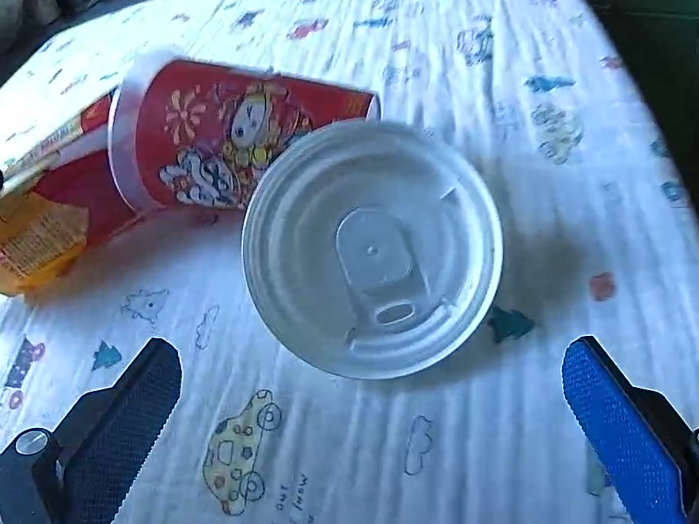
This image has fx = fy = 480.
(1) Planning a pinch grasp on the lid at 371,245: how wide is it?
Solution: about 9.7 cm
